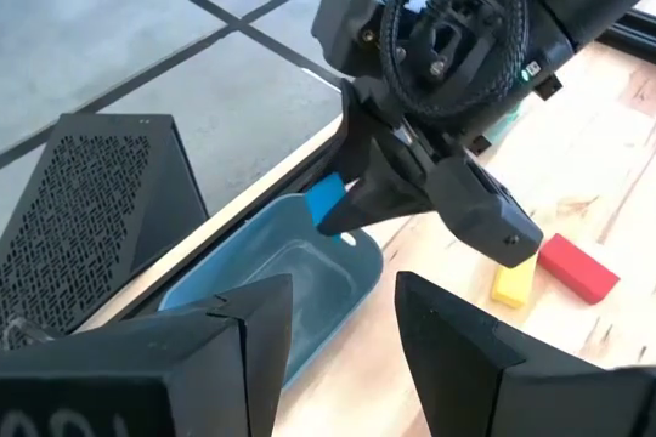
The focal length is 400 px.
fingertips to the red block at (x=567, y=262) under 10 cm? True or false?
False.
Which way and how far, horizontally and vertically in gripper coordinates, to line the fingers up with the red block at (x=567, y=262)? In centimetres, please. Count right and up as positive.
(22, -9)
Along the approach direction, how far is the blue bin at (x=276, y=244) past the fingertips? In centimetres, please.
22
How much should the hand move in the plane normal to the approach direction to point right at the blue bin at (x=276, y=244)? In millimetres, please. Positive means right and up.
(-37, -81)
